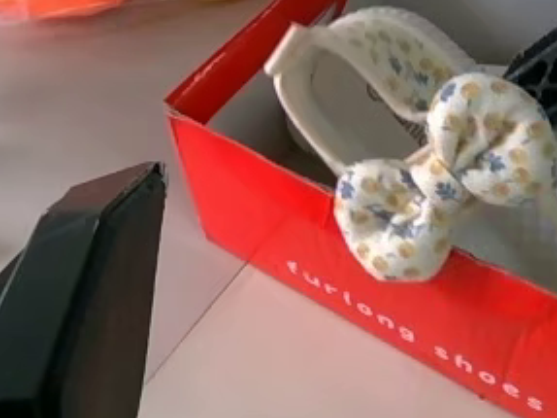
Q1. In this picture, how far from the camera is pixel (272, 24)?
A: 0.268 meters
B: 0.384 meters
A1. A: 0.268 meters

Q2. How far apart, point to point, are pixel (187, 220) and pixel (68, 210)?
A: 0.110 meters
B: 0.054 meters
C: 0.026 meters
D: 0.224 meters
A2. D: 0.224 meters

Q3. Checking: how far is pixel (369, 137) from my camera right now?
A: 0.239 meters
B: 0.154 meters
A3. A: 0.239 meters

